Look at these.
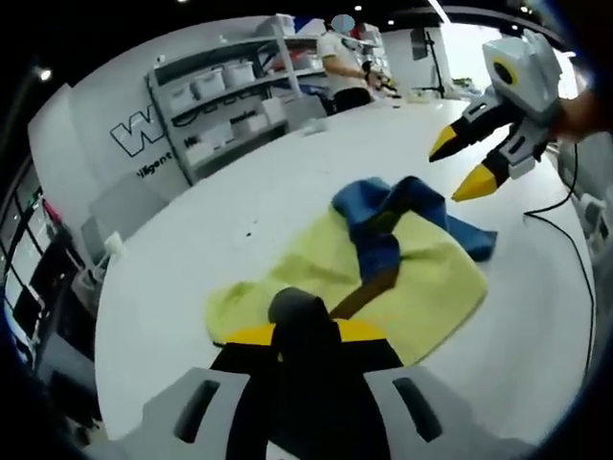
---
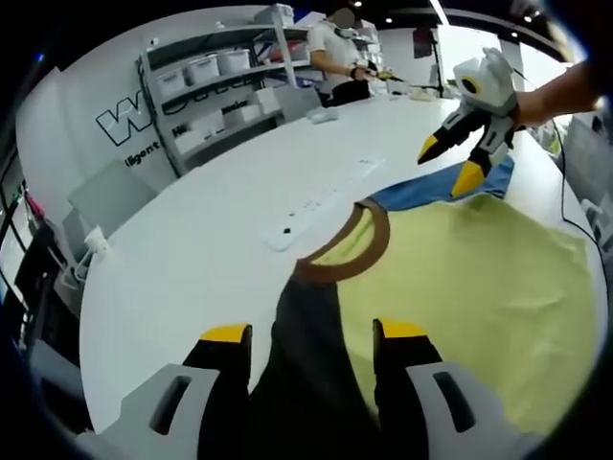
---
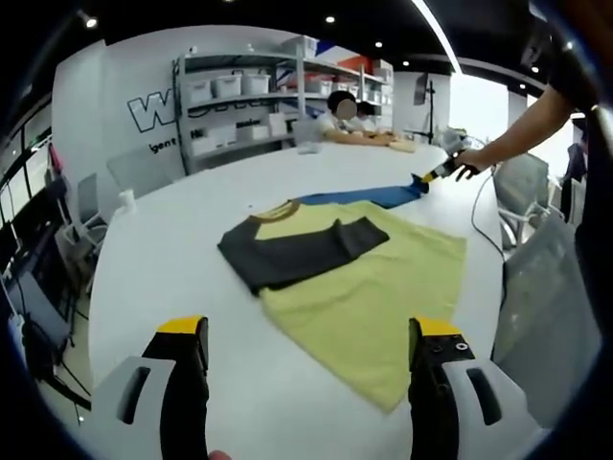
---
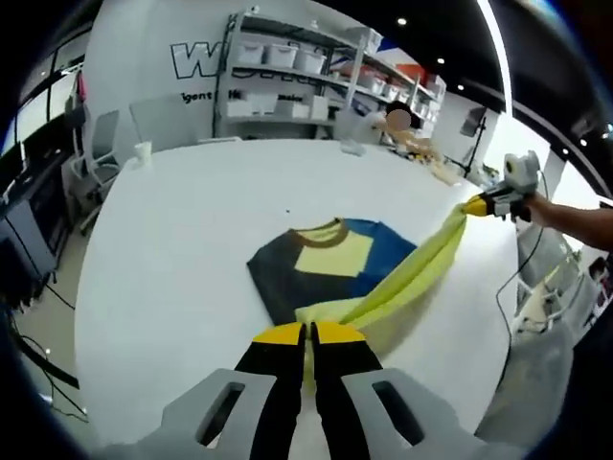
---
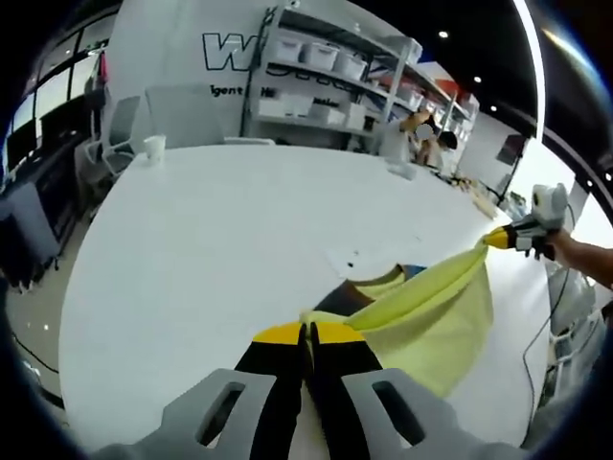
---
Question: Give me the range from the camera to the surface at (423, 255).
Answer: approximately 390 millimeters

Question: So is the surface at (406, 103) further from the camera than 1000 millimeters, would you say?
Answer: yes

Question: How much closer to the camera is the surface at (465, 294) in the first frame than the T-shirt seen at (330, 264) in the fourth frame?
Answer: 199 millimeters

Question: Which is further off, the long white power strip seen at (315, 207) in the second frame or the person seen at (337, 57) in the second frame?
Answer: the person

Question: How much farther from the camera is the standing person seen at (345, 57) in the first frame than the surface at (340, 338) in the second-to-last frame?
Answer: 948 millimeters

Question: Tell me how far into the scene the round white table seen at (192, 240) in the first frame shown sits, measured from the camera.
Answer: approximately 391 millimeters

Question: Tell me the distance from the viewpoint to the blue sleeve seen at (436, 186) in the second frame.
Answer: approximately 272 millimeters

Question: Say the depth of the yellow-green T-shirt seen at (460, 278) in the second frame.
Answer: approximately 156 millimeters

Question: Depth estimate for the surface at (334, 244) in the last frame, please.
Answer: approximately 352 millimeters

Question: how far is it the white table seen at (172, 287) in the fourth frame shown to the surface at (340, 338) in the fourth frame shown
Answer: approximately 271 millimeters

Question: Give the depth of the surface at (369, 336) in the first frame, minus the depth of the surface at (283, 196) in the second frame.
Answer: -257 millimeters

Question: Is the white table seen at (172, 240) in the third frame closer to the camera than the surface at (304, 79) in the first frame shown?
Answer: yes

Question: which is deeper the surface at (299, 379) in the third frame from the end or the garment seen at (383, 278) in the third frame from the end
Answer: the garment seen at (383, 278) in the third frame from the end

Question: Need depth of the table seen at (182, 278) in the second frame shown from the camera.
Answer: approximately 239 millimeters

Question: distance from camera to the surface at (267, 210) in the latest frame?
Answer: approximately 388 millimeters

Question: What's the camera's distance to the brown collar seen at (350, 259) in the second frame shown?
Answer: approximately 206 millimeters

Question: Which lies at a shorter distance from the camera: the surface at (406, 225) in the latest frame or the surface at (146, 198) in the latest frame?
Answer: the surface at (146, 198) in the latest frame

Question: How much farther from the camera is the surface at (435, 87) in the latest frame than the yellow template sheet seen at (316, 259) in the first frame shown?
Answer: 1820 millimeters

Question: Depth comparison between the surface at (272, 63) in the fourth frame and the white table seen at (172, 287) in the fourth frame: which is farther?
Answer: the surface at (272, 63) in the fourth frame

